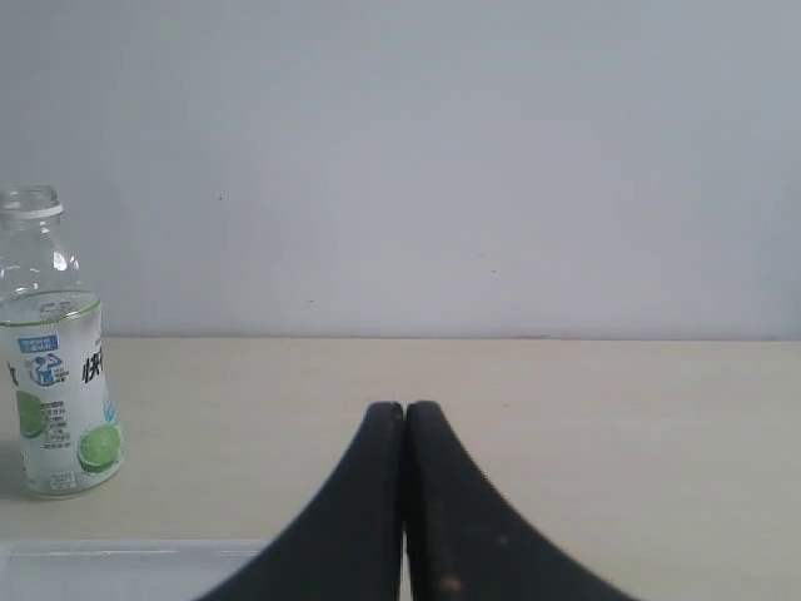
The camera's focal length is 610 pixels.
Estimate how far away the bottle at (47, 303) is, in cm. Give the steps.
True size ≈ 21.0 cm
Edge pixels: (28, 188), (78, 493)
Size in the image = √((78 − 28)² + (493 − 188)²) = 309 px
Depth = focal length × true size / size in the image = 610 × 21.0 / 309 = 41.5 cm
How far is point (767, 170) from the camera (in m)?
0.599
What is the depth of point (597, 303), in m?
0.658
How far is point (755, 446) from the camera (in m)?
0.480
